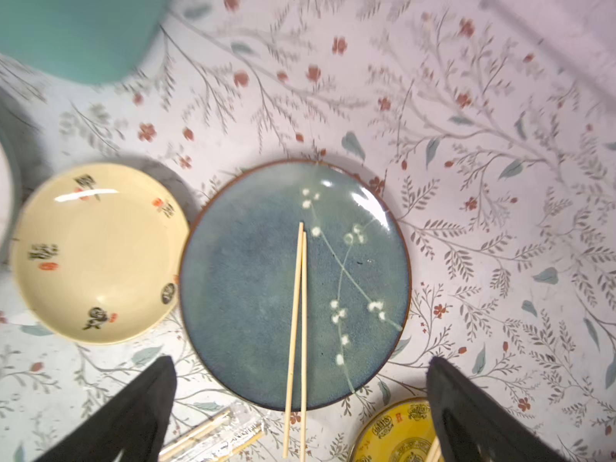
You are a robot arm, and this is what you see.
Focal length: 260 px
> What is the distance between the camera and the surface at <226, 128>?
25.9 cm
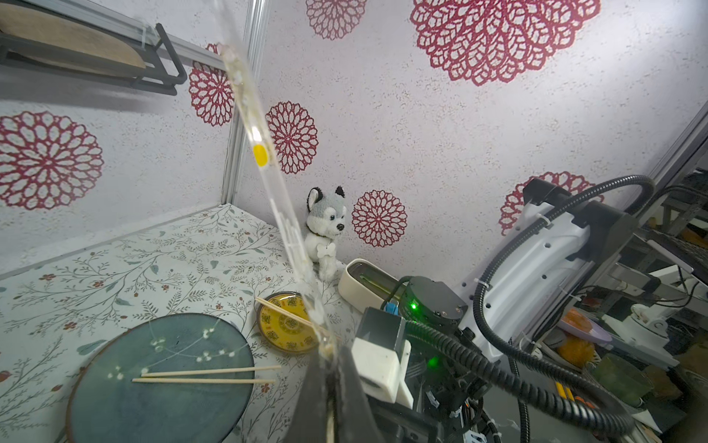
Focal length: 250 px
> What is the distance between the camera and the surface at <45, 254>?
47.2 cm
